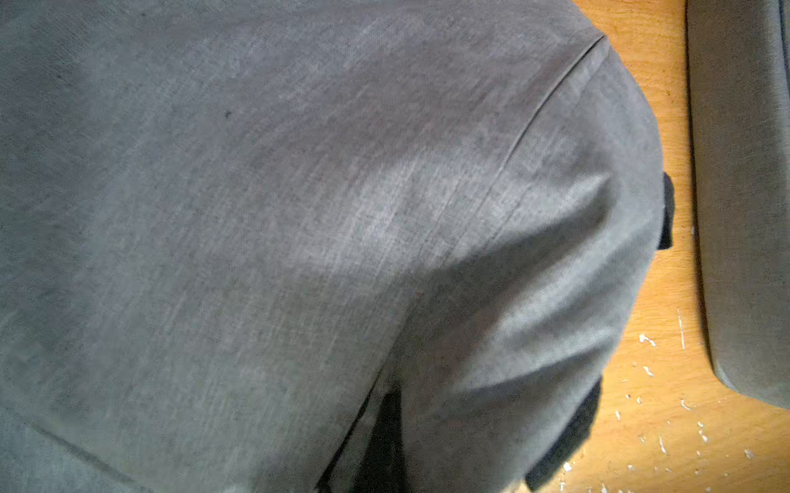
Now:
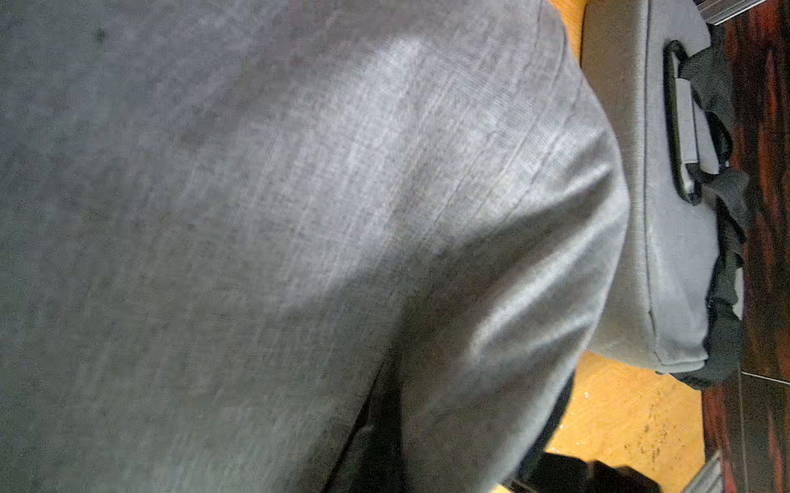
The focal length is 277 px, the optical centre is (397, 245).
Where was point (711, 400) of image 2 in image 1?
out of view
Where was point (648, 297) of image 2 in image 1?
out of view
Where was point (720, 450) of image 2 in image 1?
out of view
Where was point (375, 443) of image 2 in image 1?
on the gripper
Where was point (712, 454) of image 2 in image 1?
out of view
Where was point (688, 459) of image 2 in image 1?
out of view
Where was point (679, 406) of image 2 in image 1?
out of view
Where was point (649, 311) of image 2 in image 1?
out of view
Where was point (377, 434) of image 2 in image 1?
on the gripper
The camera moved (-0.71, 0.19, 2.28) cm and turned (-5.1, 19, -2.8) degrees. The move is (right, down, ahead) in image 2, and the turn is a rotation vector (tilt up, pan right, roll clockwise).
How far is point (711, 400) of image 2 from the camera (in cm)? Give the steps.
In image 1: out of view, so can't triangulate
Depth by eye ≈ 48.8 cm
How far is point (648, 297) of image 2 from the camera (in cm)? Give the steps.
In image 1: out of view, so can't triangulate
Depth by eye ≈ 24.0 cm
